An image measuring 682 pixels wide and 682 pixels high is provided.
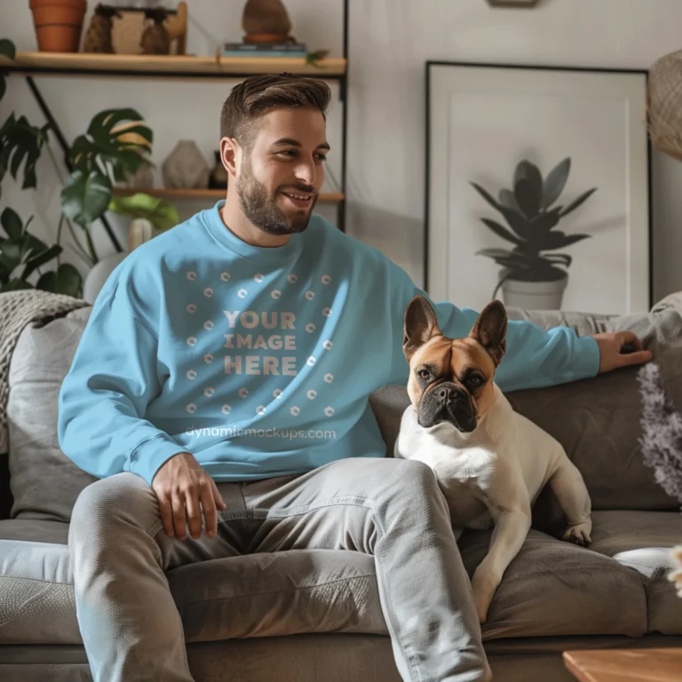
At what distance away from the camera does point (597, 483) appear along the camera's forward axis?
2209 millimetres

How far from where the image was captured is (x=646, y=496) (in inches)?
87.0

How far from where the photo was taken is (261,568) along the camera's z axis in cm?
158

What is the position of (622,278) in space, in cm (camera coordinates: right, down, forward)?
(115, -26, 380)

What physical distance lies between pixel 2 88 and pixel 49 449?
78.2 inches

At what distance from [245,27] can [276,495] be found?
2.36 m

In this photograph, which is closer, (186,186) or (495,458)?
(495,458)

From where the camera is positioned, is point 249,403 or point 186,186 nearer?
point 249,403

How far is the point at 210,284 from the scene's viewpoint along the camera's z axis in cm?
196

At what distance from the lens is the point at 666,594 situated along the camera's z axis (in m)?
1.66

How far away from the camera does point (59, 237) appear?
368 cm

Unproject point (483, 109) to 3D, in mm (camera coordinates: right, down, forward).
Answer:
(578, -938, 3770)

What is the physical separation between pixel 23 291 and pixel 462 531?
1.32 metres

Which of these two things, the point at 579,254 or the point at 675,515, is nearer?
the point at 675,515

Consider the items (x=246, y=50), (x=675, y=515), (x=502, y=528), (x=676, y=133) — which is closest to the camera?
(x=676, y=133)

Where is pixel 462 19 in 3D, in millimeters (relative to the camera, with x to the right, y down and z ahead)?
(495, -1314, 3795)

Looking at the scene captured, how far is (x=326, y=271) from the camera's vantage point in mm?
2023

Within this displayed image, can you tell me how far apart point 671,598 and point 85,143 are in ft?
8.39

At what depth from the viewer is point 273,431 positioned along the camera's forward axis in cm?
188

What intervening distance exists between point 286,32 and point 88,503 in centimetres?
254

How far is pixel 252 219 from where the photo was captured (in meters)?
1.99

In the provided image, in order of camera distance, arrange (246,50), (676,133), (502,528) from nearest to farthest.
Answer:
(676,133)
(502,528)
(246,50)

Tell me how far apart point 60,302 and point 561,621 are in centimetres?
145
